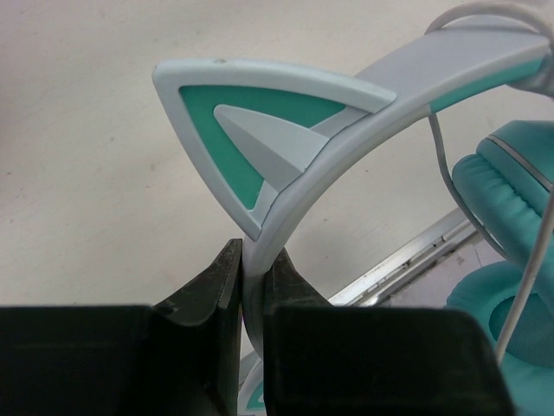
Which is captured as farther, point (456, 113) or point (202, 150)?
point (456, 113)

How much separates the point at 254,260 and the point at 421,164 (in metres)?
0.318

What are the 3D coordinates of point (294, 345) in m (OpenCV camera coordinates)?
(0.002, 0.013, 0.034)

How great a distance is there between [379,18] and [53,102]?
1.103 feet

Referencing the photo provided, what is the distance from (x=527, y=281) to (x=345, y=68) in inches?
11.78

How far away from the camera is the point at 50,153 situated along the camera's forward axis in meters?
0.309

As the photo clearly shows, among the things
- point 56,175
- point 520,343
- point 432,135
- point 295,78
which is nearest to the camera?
point 295,78

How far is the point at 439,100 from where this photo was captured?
7.5 cm

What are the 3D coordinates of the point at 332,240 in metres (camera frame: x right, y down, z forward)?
(0.064, 0.030, 0.348)

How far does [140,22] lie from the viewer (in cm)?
32.2

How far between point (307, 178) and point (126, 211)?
0.275 metres

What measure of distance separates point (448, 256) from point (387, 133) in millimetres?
340

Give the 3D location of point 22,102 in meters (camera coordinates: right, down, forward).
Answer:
(-0.227, -0.099, 0.306)

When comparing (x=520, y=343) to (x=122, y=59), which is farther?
(x=122, y=59)

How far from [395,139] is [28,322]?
37.1 cm

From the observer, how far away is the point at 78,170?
0.313m

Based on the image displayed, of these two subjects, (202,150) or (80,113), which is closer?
(202,150)

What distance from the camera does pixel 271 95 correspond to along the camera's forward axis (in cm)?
7.7

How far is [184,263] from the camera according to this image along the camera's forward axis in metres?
0.326

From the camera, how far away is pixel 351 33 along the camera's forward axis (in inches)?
13.88

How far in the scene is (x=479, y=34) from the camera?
7.8cm

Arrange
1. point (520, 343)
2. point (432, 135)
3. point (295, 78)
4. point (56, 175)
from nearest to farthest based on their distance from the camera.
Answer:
point (295, 78) < point (520, 343) < point (56, 175) < point (432, 135)

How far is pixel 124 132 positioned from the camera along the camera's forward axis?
319mm
